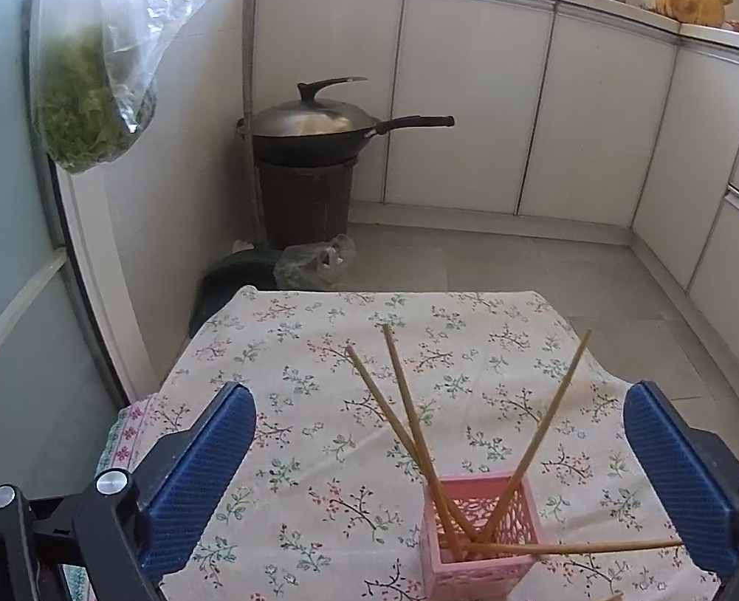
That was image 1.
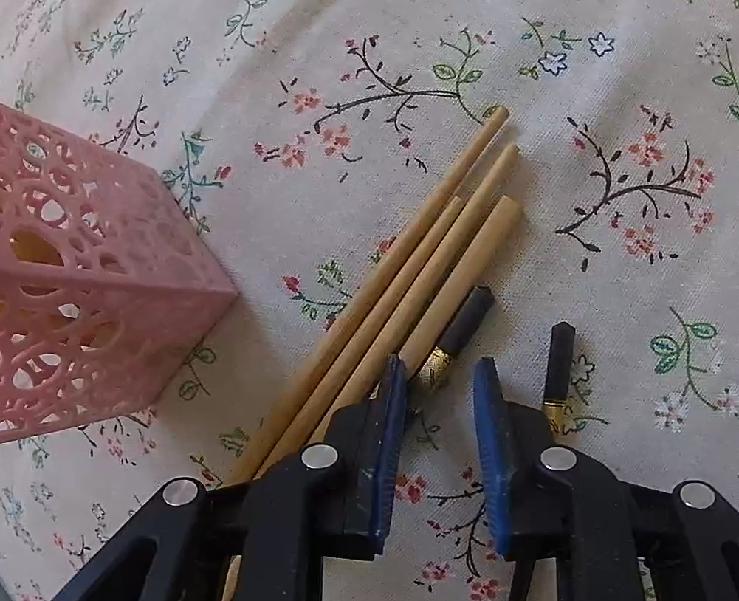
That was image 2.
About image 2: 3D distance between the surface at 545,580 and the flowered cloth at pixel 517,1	20 centimeters
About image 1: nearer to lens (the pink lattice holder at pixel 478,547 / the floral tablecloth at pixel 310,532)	The pink lattice holder
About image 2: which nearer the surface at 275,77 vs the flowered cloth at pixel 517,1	The flowered cloth at pixel 517,1
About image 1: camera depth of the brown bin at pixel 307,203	106 centimeters
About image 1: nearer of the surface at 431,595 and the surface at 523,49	The surface at 431,595
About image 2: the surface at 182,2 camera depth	17 centimeters
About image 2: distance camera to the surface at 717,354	11 centimeters
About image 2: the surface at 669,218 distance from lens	11 centimeters
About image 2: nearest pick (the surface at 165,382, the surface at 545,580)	The surface at 545,580
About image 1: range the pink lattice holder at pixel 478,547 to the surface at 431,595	6 centimeters
